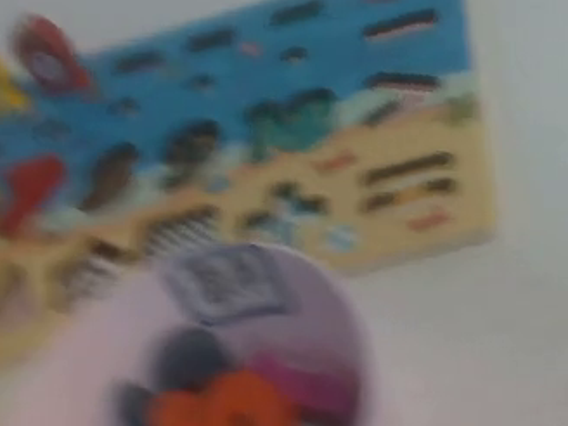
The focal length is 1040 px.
Check the length of the small red arch-topped peg near (44,49). (Unit: cm) Digits only.
Answer: 4.1
Any idea how wide the small red arch-topped peg near (44,49) is in cm? Digits only.
Answer: 2.5
distance from camera to the board near (305,118) in cm? Digits only.
Answer: 41.3
